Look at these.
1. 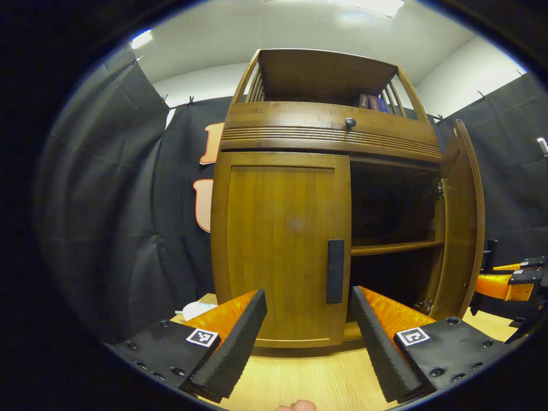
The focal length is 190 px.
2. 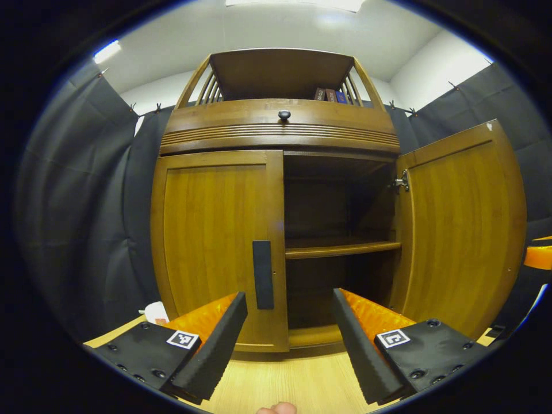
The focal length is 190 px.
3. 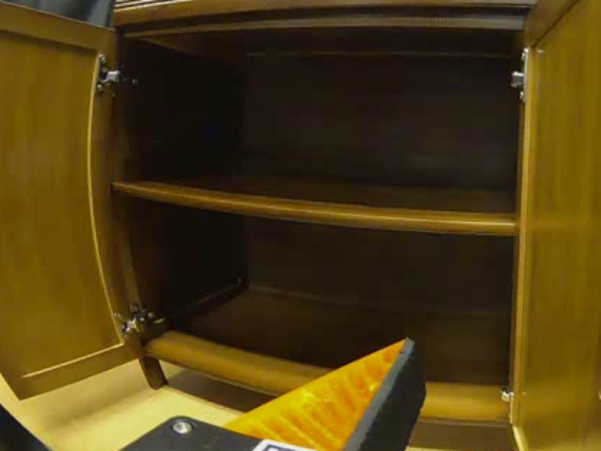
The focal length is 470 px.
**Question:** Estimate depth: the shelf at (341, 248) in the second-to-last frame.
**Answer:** Looks like 0.352 metres.

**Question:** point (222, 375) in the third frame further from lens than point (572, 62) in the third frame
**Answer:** yes

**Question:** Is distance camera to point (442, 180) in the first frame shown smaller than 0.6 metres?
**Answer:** yes

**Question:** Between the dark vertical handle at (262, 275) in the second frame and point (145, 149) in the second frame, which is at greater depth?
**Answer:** Point (145, 149) in the second frame lies farther out.

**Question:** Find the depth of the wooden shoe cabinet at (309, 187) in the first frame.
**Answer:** That's 0.354 metres.

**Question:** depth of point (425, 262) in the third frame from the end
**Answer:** 0.380 metres.

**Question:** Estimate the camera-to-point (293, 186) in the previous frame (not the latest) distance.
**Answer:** Maybe 0.712 metres.

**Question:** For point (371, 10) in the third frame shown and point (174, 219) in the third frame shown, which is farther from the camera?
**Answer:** Probably point (174, 219) in the third frame shown.

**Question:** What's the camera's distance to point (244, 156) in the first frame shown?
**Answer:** 0.365 metres, roughly.

